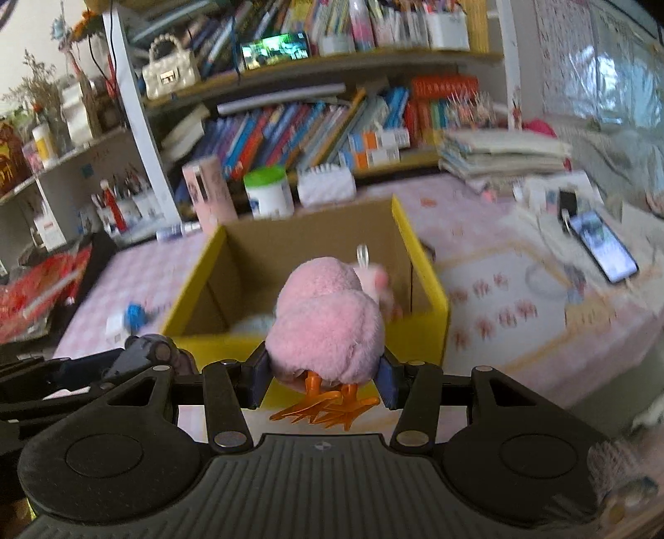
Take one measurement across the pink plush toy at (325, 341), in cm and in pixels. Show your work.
Physical span: about 4.6 cm
Edge pixels: (267, 337), (384, 347)
Span in pixels = sqrt((384 - 267)^2 + (347 - 337)^2) = 117 px
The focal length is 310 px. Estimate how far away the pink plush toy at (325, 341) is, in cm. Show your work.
Depth = focal length * physical span / span in pixels = 310 * 4.6 / 117 = 12.2 cm
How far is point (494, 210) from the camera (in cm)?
55.8
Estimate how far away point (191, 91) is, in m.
0.56
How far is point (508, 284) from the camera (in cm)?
38.8
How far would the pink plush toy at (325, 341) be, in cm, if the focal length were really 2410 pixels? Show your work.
Depth = focal length * physical span / span in pixels = 2410 * 4.6 / 117 = 94.8 cm
